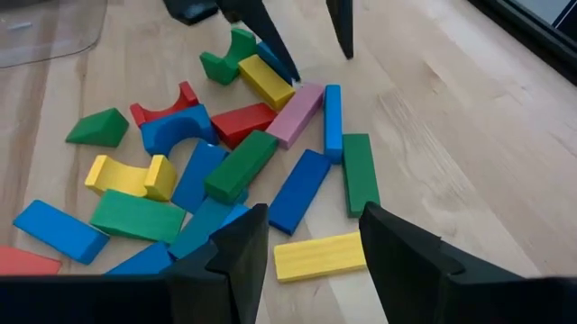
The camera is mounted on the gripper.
Could you tell me how far apart the surface at 186,59 and the surface at 542,175 really are?
[A] 37.8 cm
[B] 64.4 cm

[A]

Camera-to-surface at 240,69 range?
[A] 63.1 cm
[B] 245.3 cm
[C] 32.0 cm
[D] 124.4 cm

[C]

How far away from the viewer does the surface at 432,53 sit?
[A] 65.7 cm
[B] 32.7 cm

[B]

Quick check: how far is the surface at 299,130 from the surface at 432,53?
[A] 56.1 cm
[B] 18.3 cm
[C] 26.6 cm
[D] 38.6 cm

[B]

What is the depth value of the surface at 186,59?
[A] 35.2 cm
[B] 69.8 cm

[A]

